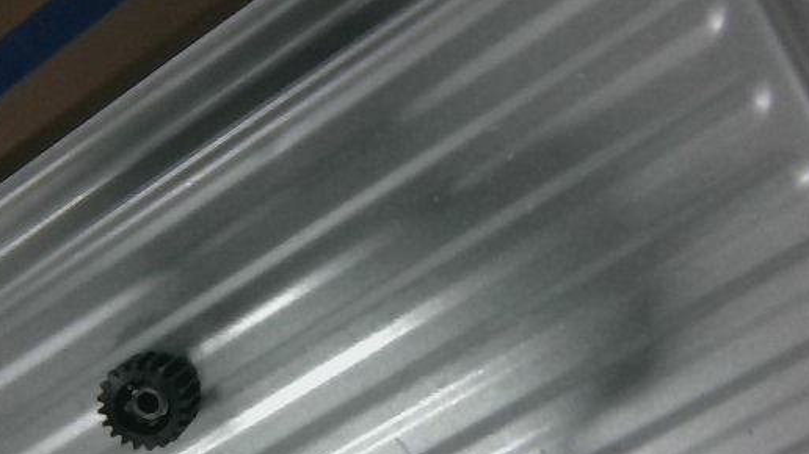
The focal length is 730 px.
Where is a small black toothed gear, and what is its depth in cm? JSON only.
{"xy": [149, 395], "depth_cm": 16.5}
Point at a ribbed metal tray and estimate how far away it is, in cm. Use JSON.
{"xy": [482, 230], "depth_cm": 16.1}
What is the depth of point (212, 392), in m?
0.173
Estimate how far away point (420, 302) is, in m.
0.165
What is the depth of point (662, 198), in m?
0.157
